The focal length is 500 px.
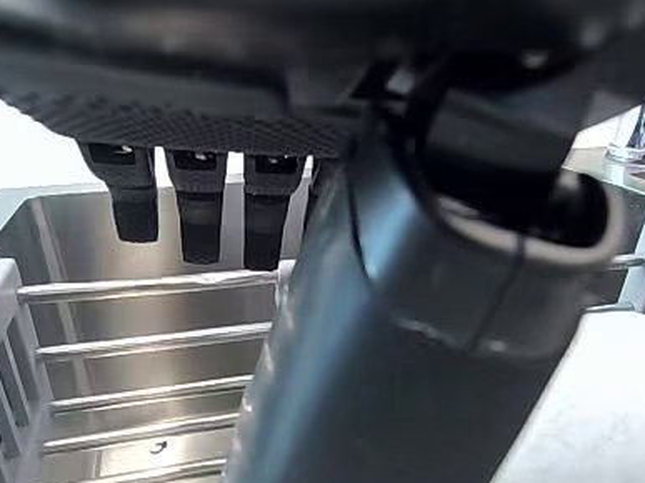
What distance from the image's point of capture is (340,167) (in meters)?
0.061

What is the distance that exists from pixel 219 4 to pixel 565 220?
4.1cm

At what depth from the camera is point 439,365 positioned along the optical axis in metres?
0.052

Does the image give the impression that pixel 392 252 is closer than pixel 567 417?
Yes

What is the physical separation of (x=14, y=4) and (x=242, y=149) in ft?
0.129

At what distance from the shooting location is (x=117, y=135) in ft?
0.265

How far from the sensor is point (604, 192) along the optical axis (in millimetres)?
57

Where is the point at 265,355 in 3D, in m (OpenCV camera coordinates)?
(-0.008, 0.015, 0.065)

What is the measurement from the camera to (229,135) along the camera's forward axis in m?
0.077

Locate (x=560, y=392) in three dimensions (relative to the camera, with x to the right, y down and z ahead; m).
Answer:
(0.064, 0.041, 0.142)

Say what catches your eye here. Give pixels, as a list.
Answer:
- cup (622, 450)

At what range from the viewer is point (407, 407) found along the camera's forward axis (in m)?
0.054

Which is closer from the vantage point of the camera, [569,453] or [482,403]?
[482,403]

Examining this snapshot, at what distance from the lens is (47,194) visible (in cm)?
33.7

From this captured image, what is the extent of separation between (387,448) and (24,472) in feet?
0.581

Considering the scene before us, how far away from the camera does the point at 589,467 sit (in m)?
0.130

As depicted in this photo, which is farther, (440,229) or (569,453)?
(569,453)

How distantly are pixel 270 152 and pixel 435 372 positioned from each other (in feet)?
0.145
